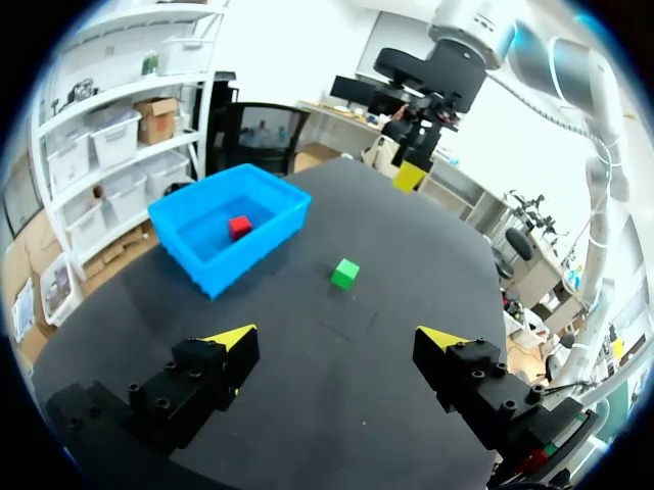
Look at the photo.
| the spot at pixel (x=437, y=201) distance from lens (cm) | 268 |
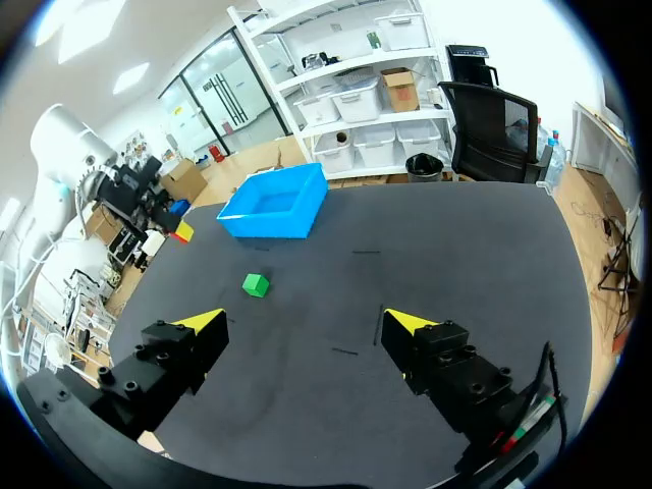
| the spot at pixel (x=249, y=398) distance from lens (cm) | 24 |
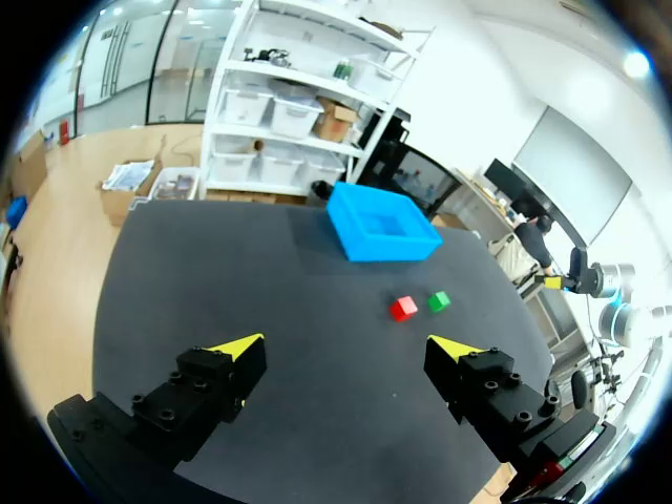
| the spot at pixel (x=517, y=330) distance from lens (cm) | 52 |
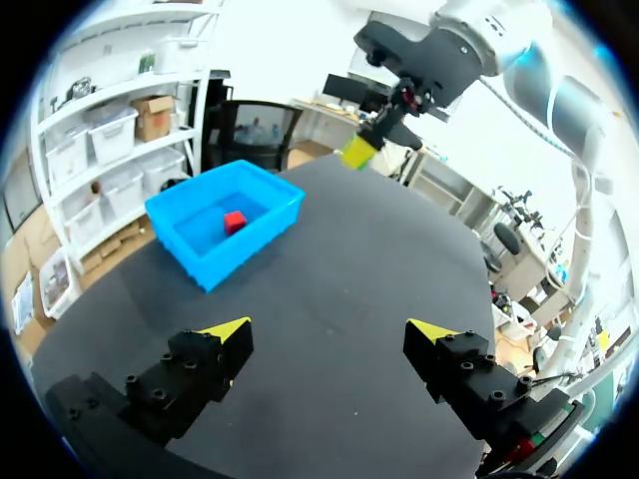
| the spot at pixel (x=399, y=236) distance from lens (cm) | 50 |
